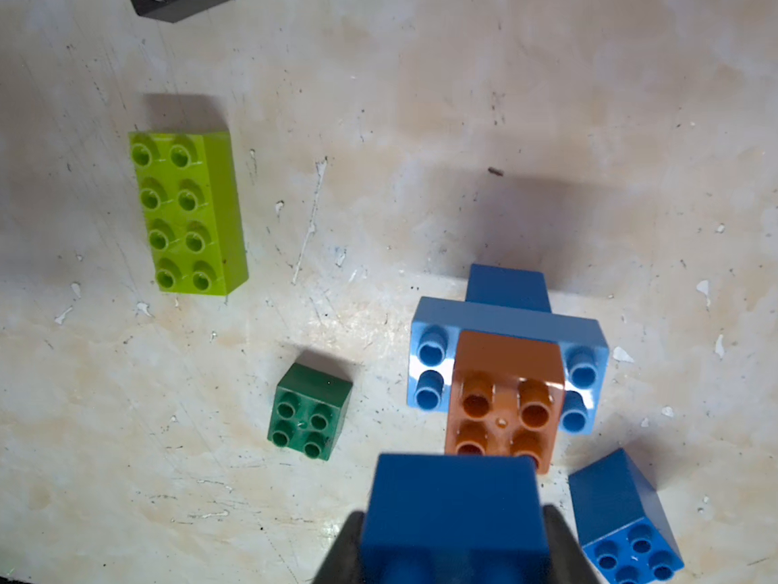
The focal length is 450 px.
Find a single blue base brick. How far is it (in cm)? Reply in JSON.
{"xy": [505, 286], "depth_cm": 18.4}
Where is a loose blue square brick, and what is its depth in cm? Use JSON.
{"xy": [625, 520], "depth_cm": 19.0}
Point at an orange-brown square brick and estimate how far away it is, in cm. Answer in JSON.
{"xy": [505, 404], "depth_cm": 13.2}
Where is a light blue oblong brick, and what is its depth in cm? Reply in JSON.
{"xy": [436, 362], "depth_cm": 14.9}
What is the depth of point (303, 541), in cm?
26.8
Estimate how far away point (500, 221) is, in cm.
19.2
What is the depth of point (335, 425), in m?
0.21
